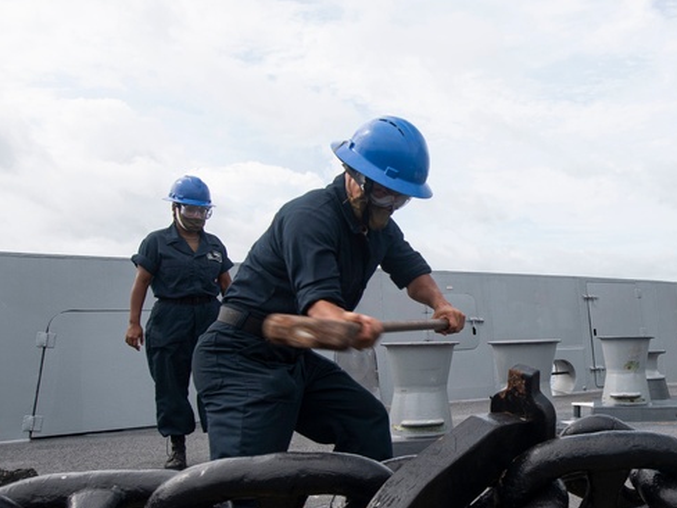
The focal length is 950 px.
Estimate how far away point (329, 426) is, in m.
3.271
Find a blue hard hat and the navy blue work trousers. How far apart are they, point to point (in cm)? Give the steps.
Blue hard hat: pixel (389, 156), depth ≈ 290.8 cm
Navy blue work trousers: pixel (282, 399), depth ≈ 307.5 cm
Difference across the image ≈ 83.3 cm
Depth difference = 307.5 - 290.8 = 16.7 cm
Total distance = sqrt(difference across the image^2 + depth difference^2) = sqrt(83.3^2 + 16.7^2) = 85.0 cm
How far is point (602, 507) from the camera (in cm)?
186.0
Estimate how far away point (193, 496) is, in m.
1.686
